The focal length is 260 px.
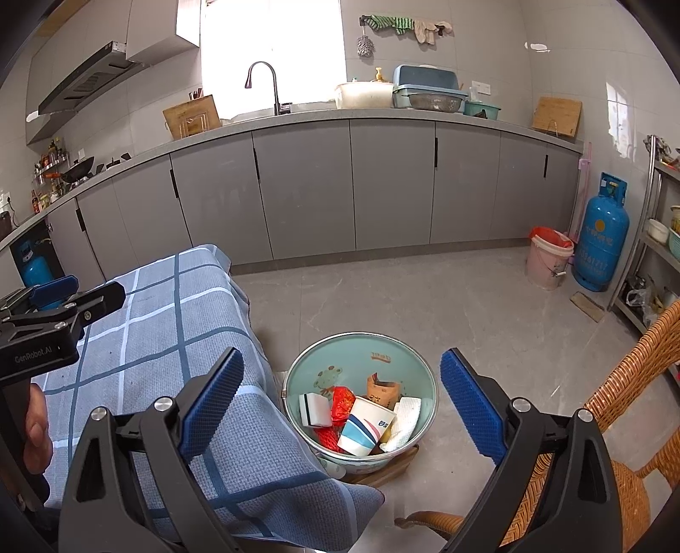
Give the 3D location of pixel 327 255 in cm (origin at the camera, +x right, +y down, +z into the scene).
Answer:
(-6.8, -12.4, 134.4)

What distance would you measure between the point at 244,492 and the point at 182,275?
40.9 centimetres

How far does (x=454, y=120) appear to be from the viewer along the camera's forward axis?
982 millimetres

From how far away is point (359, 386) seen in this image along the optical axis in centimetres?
46.5

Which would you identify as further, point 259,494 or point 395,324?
point 395,324

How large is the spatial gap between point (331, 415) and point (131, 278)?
498mm

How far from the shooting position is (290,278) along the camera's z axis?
4.300 feet

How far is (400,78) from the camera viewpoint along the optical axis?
44.81 inches

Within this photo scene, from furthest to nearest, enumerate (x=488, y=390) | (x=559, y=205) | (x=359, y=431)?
(x=559, y=205) → (x=359, y=431) → (x=488, y=390)

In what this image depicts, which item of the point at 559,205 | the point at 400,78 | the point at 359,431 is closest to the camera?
the point at 359,431

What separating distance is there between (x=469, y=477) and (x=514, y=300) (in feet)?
2.795

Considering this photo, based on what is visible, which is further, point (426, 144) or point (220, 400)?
point (426, 144)

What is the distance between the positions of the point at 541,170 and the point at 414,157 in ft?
2.873

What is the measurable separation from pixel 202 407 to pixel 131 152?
2.154 metres

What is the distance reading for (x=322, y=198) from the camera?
1166 mm

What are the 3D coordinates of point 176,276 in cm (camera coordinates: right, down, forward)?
(-31.5, -0.7, 43.4)

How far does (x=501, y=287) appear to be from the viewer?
1128mm

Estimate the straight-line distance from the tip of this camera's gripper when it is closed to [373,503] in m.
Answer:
0.213

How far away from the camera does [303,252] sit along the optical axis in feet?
4.293

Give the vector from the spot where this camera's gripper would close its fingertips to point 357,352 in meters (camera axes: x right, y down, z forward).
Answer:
(0.028, 0.088, 0.316)

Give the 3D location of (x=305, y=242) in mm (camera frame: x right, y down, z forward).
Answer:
(-173, -184, 1283)

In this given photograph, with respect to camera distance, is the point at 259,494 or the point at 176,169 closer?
the point at 259,494

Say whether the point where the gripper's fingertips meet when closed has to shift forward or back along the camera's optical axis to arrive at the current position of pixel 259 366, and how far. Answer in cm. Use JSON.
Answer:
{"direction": "forward", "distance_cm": 16.6}

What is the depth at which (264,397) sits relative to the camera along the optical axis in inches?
9.73

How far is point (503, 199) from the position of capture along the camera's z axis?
123.1 cm

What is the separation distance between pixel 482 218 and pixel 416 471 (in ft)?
4.218

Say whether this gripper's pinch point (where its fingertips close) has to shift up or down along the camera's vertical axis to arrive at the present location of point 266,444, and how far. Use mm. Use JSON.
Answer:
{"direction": "down", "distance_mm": 105}
